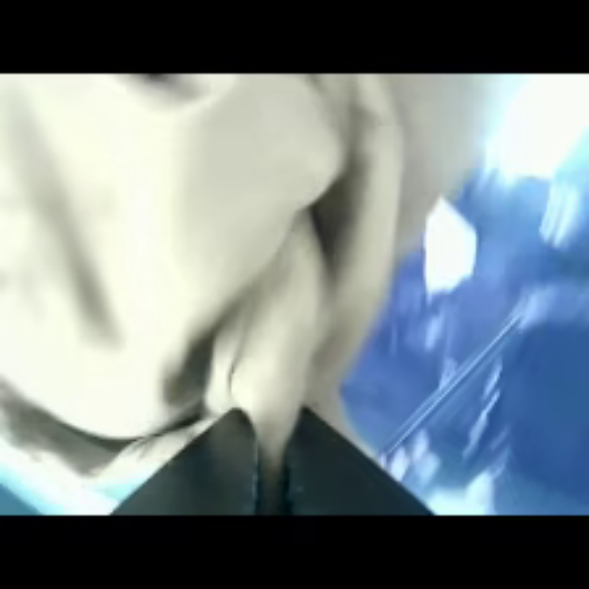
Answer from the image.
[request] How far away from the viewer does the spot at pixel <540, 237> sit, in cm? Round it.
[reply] 18 cm.
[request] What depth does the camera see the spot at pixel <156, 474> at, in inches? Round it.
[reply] 4 in.
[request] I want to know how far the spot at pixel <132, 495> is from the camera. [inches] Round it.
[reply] 4 in.
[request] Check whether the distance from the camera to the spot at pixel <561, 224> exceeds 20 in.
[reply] No.
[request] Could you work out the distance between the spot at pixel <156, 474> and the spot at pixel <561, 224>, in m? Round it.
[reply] 0.14 m.
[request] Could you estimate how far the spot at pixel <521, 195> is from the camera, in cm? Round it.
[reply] 18 cm.
